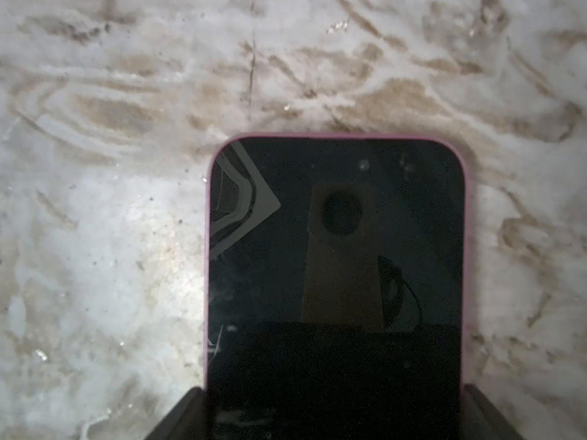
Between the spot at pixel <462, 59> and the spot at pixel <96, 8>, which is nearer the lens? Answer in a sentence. In this photo, of the spot at pixel <96, 8> and the spot at pixel <462, 59>, the one closer to the camera is the spot at pixel <462, 59>.
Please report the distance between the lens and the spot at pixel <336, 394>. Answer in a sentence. In this image, the depth of the spot at pixel <336, 394> is roughly 8.9 centimeters.
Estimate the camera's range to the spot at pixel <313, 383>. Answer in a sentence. By my estimate, the spot at pixel <313, 383> is 9.0 centimeters from the camera.
